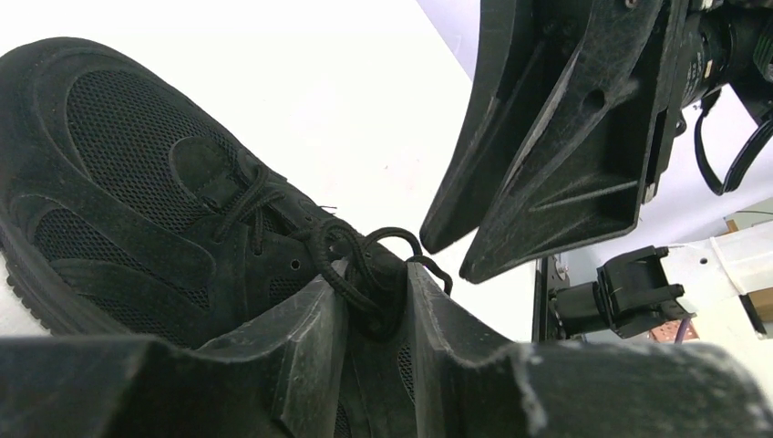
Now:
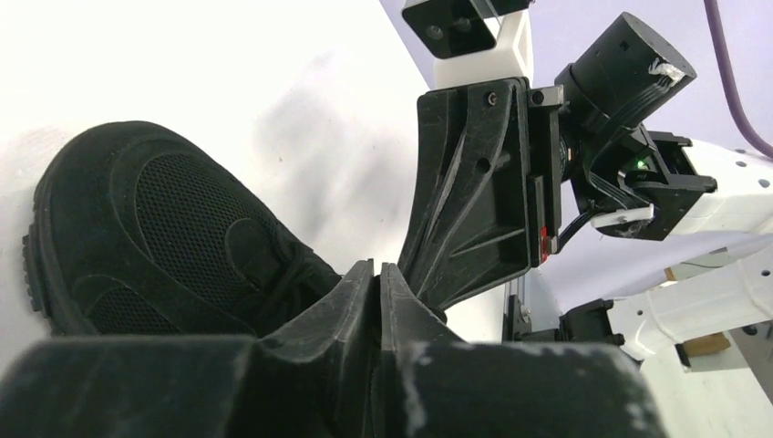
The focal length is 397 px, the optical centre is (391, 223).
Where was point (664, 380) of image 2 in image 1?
[734, 348]
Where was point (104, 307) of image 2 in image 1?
[45, 231]
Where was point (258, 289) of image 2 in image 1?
[213, 210]
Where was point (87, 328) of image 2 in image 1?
[33, 255]
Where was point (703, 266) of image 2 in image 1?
[769, 213]
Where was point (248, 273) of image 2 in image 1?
[200, 193]
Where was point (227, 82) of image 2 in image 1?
[204, 25]
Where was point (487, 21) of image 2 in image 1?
out of view
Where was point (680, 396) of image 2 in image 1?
[753, 365]
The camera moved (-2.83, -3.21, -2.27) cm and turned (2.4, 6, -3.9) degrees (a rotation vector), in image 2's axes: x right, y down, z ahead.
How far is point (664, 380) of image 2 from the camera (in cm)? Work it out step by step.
Same point in image 1: (734, 348)
Lens distortion: small
With the camera's turn undone = (734, 348) rotated by (-2.4, -6, 3.9) degrees = (663, 376)
Parallax in y = 376 − 380 = -4 px, too small to triangulate
Estimated depth ≈ 240.9 cm
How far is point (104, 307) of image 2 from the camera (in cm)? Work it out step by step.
Same point in image 1: (45, 231)
Lens distortion: small
With the camera's turn undone = (45, 231) rotated by (-2.4, -6, 3.9) degrees = (-36, 222)
Parallax in x = -36 − 104 = -140 px
Pixels from centre = -36 − 391 = -427 px
Depth = (focal length × move right − pixels from centre × move ahead) ÷ parallax = (397 × (-2.83) − (-427) × (-2.27)) ÷ (-140) = (-1123.51 − 969.29) ÷ (-140) = -2092.8 ÷ (-140) = 14.9 cm
